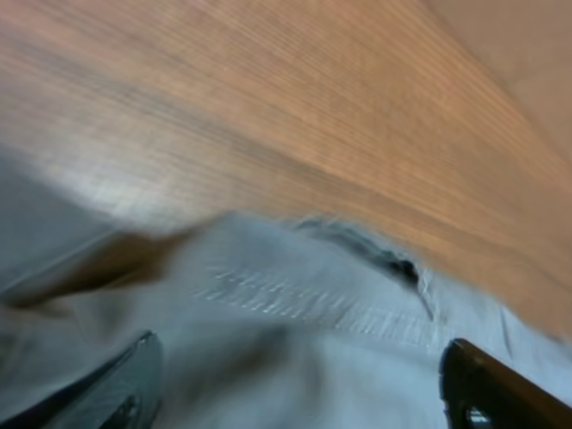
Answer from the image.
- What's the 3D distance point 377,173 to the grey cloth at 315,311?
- 8.8 cm.
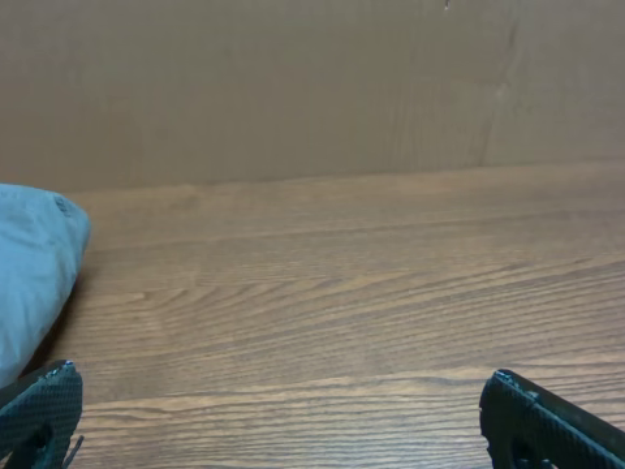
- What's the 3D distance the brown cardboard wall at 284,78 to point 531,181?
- 37.1 cm.
